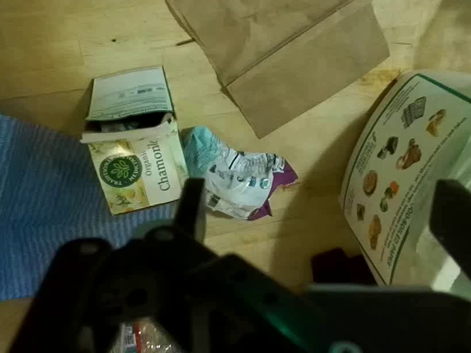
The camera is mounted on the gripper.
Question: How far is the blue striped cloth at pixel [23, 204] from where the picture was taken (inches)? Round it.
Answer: roughly 16 in

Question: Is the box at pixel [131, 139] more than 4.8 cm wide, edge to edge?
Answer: yes

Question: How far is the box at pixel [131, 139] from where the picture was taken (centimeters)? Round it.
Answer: roughly 31 cm

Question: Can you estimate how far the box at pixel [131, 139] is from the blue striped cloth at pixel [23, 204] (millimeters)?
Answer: roughly 166 mm

